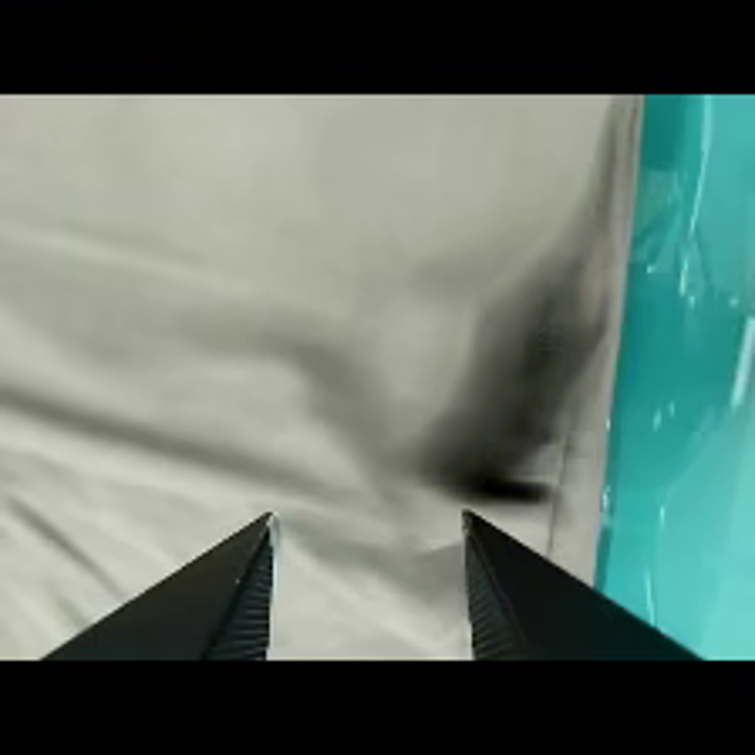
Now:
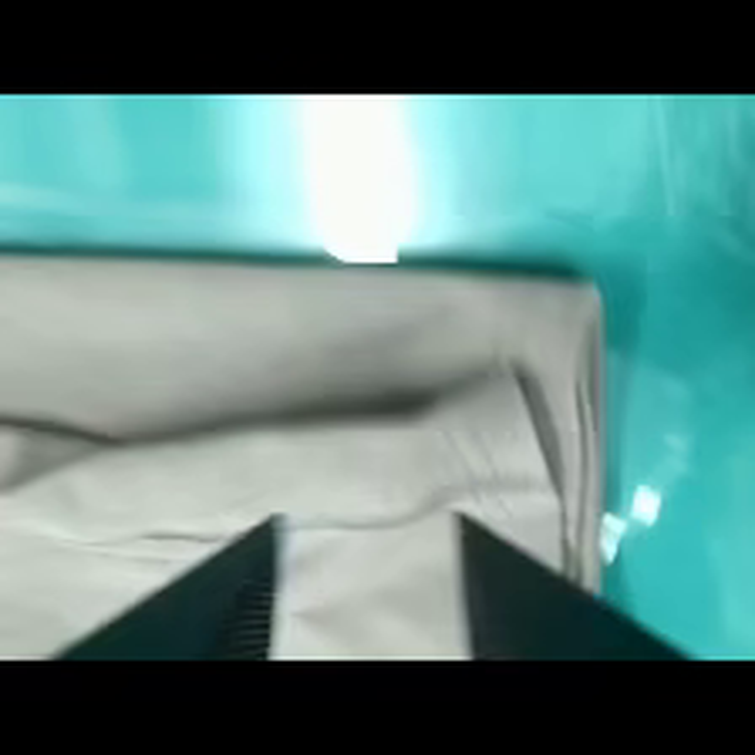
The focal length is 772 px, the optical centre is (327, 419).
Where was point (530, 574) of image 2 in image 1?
on the gripper
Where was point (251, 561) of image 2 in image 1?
on the gripper
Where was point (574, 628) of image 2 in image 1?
on the gripper
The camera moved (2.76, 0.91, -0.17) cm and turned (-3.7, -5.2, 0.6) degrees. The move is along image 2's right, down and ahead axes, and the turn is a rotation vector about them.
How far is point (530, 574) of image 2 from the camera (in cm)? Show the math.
In image 1: it moves with the camera, so can't triangulate
Estimated depth ≈ 13.0 cm
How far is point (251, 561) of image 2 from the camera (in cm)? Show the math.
In image 1: it moves with the camera, so can't triangulate
Estimated depth ≈ 14.0 cm
